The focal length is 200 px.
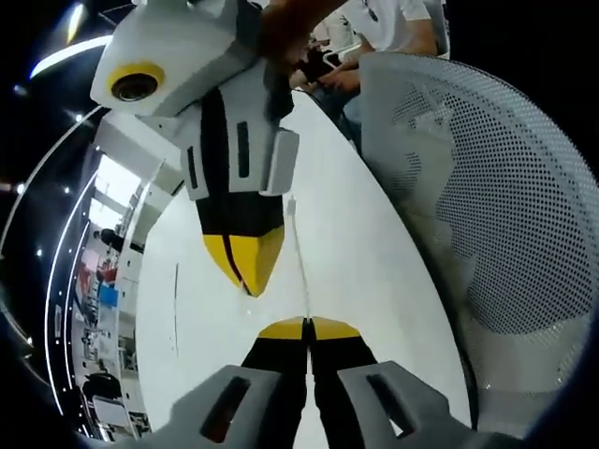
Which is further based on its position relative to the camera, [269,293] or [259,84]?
[269,293]

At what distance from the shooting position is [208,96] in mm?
85

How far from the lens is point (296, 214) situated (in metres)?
0.326

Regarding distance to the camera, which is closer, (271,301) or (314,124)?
(271,301)

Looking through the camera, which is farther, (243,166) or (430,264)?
(430,264)

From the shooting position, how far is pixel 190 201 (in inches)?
25.76

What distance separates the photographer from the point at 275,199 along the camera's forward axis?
10.1 centimetres

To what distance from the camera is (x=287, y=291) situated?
27.3 cm

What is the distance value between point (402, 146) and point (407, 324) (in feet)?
0.680

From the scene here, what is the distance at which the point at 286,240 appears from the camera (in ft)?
1.029

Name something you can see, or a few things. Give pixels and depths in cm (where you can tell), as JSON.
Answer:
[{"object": "clear zip bag", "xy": [298, 252]}, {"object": "white table", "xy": [374, 262], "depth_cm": 22.4}]

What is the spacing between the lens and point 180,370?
32.9 cm

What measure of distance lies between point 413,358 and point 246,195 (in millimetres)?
219

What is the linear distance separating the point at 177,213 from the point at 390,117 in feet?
2.666

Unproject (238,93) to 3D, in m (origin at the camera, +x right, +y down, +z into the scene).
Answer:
(-0.031, -0.062, 0.074)

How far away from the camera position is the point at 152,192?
2.301 metres

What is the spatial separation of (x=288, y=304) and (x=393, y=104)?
11.62 inches

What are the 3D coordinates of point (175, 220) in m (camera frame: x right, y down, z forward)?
(-0.530, -0.019, 0.687)
